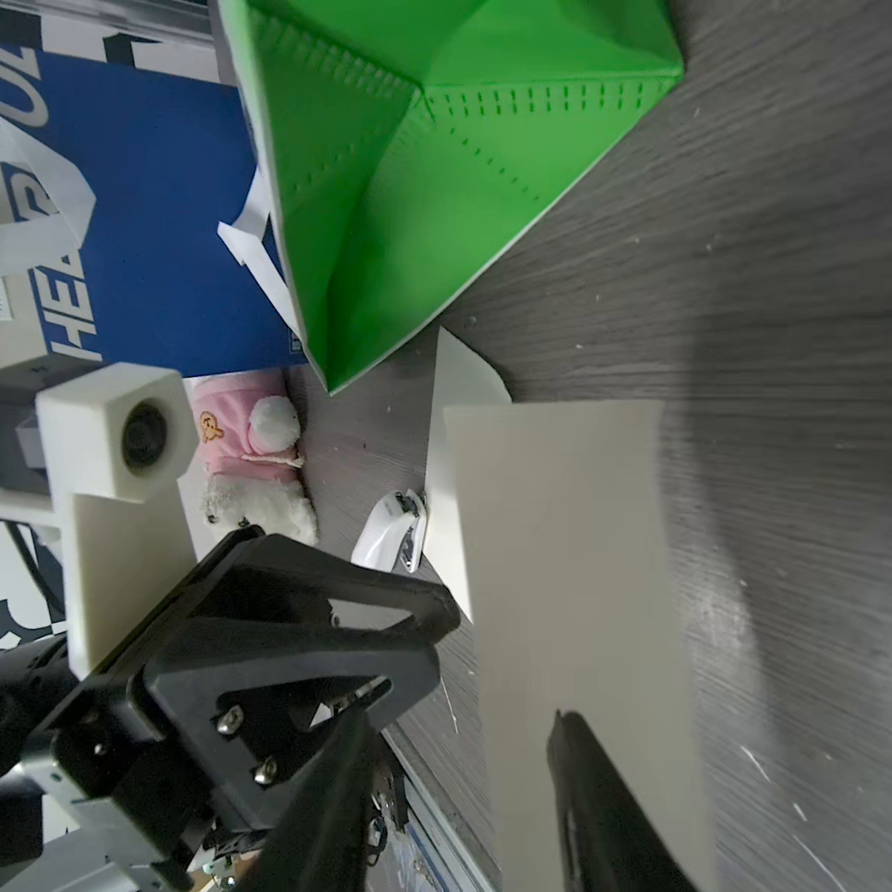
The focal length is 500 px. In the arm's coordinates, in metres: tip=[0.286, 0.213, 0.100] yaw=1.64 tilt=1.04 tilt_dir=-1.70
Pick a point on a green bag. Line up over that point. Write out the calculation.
Green bag: at (435, 116)
Going straight down, the gripper lands at: (748, 601)
Gap right in the picture ≈ -0.092 m
Gap up in the picture ≈ 0.124 m
Picture right, in the arm's axes = (cos(yaw), sin(yaw)) = (cos(1.64), sin(1.64)) = (-0.069, 0.998)
Picture up, in the arm's axes = (-sin(yaw), cos(yaw)) = (-0.998, -0.069)
Move = gap right × picture right + gap up × picture up = -0.092 × (-0.069, 0.998) + 0.124 × (-0.998, -0.069) = (-0.117, -0.100) m
Goal = tip + move = (0.286, 0.213) + (-0.117, -0.100) = (0.169, 0.113) m
Length of the move = √((-0.117)² + (-0.100)²) = 0.154 m
Lined up already (within 0.02 m)? 0.154 ≥ 0.02, so no
